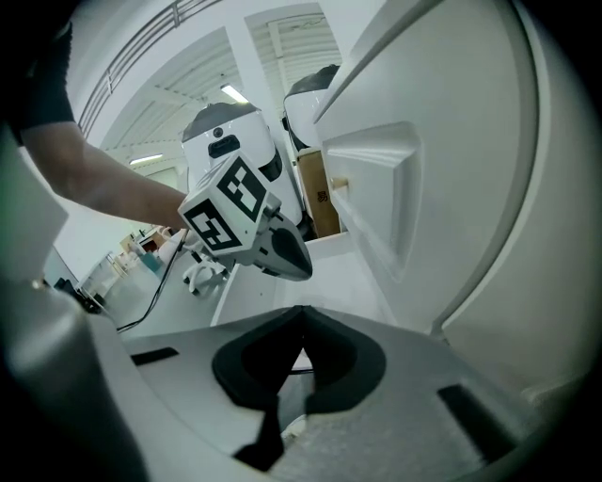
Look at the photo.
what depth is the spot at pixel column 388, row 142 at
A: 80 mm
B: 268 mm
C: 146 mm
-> A
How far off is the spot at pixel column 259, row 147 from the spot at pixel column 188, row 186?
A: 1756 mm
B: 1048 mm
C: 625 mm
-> C
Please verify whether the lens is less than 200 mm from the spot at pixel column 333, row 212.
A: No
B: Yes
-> A
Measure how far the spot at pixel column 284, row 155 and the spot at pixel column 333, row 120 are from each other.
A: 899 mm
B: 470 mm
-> A
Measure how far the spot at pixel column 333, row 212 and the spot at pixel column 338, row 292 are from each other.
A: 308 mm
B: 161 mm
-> A
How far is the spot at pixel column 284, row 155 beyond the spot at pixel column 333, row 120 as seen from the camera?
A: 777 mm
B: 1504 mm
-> A
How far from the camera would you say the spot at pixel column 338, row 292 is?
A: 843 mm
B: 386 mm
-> B
